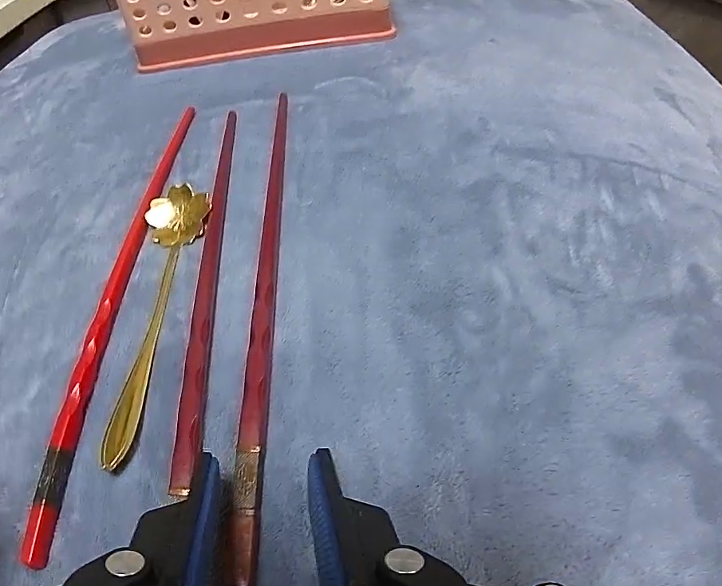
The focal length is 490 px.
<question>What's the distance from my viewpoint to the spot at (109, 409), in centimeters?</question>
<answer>14.2 cm</answer>
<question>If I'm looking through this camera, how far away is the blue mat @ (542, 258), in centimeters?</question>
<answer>17.5 cm</answer>
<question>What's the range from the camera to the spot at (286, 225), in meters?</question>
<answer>0.191 m</answer>
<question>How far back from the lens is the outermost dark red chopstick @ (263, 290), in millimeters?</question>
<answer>168 mm</answer>
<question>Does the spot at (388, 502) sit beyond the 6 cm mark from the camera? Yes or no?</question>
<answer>yes</answer>
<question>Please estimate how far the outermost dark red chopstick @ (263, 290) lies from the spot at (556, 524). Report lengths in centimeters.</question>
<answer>12.0 cm</answer>
